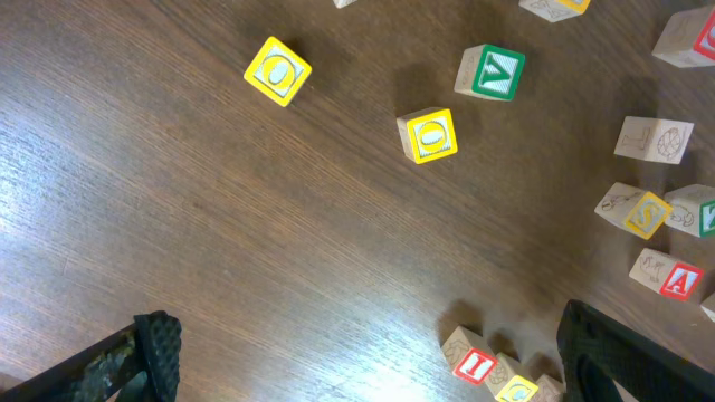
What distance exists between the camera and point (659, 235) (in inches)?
12.71

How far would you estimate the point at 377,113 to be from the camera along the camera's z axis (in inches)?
10.34

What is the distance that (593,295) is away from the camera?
1.093ft

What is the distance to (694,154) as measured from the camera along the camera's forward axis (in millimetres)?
304

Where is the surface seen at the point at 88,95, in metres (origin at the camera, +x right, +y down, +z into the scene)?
(-0.178, -0.070, 0.237)

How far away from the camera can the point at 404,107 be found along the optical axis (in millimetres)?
264

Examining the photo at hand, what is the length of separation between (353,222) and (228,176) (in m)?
0.099

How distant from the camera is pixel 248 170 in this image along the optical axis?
0.263 m

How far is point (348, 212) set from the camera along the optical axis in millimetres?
281

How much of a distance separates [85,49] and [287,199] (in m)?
0.160

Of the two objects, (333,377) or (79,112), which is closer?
(79,112)

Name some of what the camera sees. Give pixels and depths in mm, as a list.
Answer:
- cube [679, 278]: 300 mm

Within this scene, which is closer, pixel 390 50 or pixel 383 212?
pixel 390 50

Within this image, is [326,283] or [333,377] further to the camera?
[333,377]

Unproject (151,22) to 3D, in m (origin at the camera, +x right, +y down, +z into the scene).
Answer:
(-0.132, -0.114, 0.229)

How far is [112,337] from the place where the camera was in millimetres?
73

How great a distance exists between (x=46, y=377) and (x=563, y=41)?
1.061 ft

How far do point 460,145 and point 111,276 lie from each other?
11.21 inches
